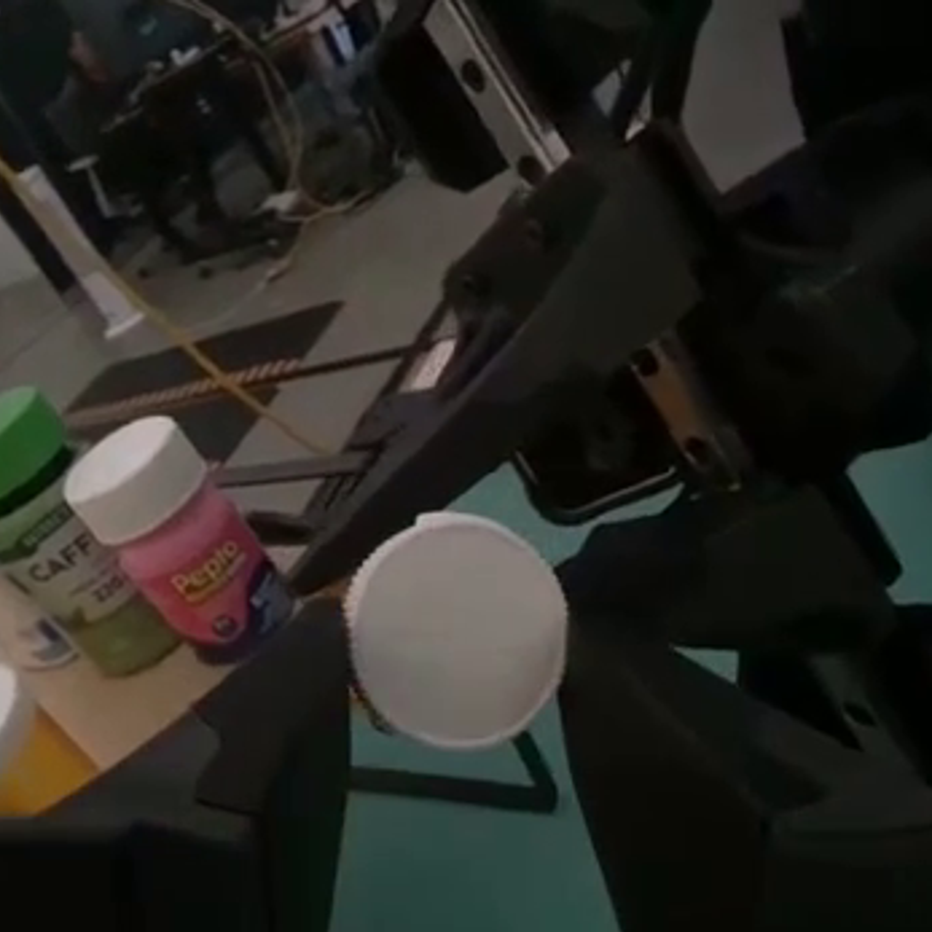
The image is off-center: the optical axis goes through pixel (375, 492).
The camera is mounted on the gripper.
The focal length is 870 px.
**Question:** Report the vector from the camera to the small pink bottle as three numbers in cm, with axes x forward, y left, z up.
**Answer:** [24.0, 6.3, -0.4]

